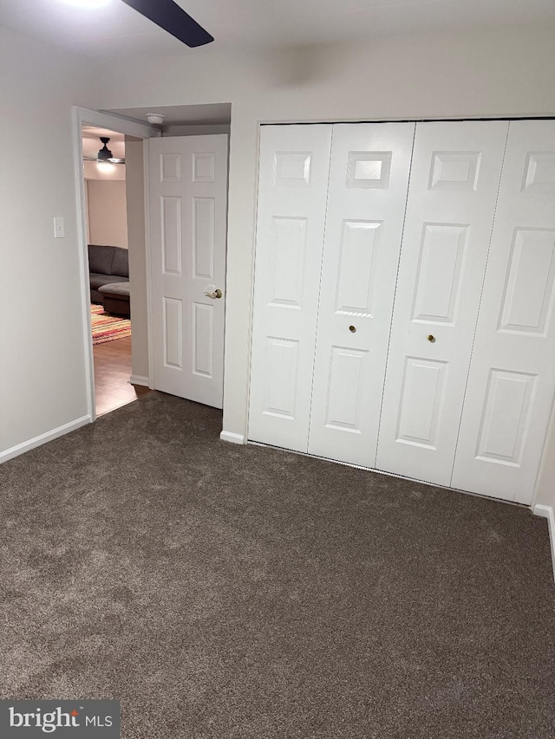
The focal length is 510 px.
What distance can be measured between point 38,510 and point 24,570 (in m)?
0.48

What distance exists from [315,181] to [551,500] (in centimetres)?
215

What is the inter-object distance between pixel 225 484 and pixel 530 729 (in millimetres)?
1773

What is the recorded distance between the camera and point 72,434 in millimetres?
3420

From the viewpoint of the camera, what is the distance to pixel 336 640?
187 cm

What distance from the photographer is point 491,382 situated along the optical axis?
2740mm

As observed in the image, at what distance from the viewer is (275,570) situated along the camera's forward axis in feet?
7.28

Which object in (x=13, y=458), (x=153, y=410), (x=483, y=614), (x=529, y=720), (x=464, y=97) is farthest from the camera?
(x=153, y=410)

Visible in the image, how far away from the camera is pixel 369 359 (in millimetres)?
2969

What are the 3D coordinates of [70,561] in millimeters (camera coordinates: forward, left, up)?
(2195, 897, -835)

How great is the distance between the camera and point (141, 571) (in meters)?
2.16

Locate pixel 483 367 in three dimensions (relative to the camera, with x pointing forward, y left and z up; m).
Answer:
(2.73, -1.11, 0.01)

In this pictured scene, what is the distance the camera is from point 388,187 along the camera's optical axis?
269cm

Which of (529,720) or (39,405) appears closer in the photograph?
(529,720)

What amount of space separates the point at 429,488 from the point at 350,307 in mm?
1157

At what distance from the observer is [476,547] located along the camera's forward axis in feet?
8.01

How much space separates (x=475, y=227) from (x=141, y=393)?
111 inches

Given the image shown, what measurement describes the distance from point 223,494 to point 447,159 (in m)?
2.11

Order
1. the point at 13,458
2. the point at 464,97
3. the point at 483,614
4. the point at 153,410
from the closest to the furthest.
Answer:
the point at 483,614, the point at 464,97, the point at 13,458, the point at 153,410

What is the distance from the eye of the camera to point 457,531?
2561 mm

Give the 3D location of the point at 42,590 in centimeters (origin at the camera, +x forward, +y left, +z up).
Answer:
(202, 94, -88)

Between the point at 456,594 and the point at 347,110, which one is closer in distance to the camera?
the point at 456,594

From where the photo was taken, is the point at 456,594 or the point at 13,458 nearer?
the point at 456,594
